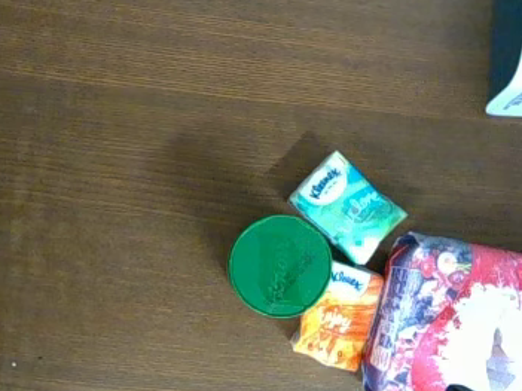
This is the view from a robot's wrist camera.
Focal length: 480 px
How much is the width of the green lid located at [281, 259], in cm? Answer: My estimate is 6.5 cm.
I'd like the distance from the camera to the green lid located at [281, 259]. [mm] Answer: Roughly 310 mm.
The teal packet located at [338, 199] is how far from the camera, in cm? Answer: 36.0 cm, roughly.
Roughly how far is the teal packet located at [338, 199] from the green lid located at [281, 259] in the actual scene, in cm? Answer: About 8.3 cm apart.
